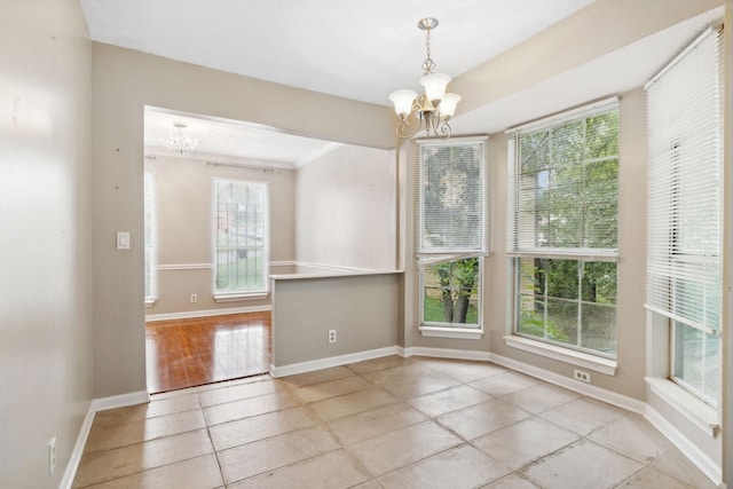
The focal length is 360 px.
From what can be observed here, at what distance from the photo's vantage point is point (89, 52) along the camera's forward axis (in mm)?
2535

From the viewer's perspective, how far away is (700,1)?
1813 millimetres

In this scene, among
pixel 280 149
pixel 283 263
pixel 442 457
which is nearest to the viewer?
pixel 442 457

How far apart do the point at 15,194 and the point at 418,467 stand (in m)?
2.19

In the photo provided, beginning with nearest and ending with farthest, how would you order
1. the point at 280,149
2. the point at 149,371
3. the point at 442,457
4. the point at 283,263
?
the point at 442,457
the point at 149,371
the point at 280,149
the point at 283,263

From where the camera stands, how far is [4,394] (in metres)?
1.09

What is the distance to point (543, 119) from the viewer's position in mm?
3256

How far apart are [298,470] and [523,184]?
304 centimetres

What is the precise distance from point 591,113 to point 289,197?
16.5 ft

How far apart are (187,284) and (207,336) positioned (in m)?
1.51

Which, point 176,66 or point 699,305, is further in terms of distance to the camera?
point 176,66

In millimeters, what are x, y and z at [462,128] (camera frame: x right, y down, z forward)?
(964, -1166, 3611)

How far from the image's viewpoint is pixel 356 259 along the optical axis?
15.8ft

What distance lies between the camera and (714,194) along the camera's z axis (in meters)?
1.95

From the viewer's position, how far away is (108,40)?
2615 mm

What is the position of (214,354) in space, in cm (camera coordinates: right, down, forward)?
(-169, 122, 398)

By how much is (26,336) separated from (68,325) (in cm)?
71

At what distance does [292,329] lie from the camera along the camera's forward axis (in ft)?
11.3

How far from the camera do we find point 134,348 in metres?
2.73

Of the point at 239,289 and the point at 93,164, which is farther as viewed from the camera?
the point at 239,289

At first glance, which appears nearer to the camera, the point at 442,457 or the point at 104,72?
the point at 442,457

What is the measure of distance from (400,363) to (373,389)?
71 cm

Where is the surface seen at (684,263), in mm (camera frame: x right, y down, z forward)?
(1963, 120, 2213)
